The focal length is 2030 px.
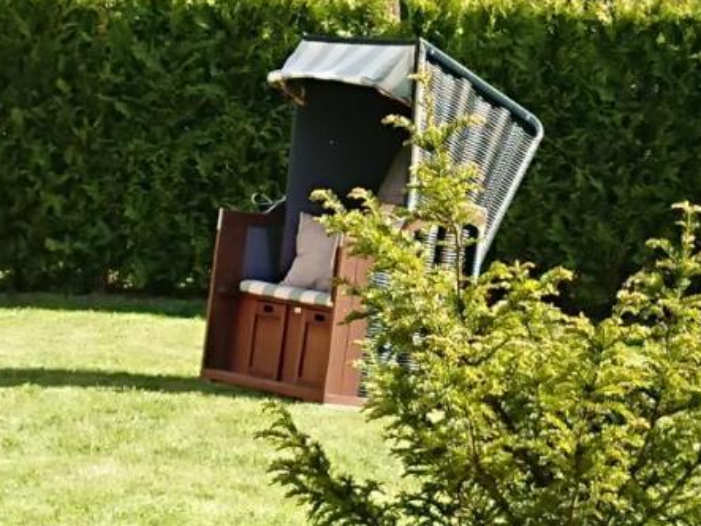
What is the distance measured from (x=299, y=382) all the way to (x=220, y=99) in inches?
186

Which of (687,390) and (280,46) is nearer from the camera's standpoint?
(687,390)

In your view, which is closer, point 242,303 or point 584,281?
point 242,303

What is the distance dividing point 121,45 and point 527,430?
11.8 metres

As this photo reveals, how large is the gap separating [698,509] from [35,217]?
1201 centimetres

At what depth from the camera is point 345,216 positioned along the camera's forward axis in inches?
179

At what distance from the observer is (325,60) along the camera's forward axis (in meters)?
11.5

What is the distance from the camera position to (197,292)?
16.0m

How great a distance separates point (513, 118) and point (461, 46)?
12.7 feet

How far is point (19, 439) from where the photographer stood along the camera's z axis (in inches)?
370

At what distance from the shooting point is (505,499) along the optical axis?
430cm

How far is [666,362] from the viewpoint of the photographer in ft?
14.3

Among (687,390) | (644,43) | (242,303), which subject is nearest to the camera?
(687,390)

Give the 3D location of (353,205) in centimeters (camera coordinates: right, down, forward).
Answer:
(2, -35, 1229)

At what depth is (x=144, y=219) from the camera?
15.8m

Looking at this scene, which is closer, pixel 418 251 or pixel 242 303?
pixel 418 251

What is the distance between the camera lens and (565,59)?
15.2 meters

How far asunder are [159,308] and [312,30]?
2.40 meters

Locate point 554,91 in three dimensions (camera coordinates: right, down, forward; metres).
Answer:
(1.53, -1.29, 15.19)

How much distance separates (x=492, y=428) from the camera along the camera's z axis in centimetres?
430

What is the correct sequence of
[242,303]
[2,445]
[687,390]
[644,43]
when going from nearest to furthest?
[687,390], [2,445], [242,303], [644,43]

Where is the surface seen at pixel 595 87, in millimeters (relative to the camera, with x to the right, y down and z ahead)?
(1835, -1307, 15122)

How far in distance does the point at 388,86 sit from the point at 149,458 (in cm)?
280
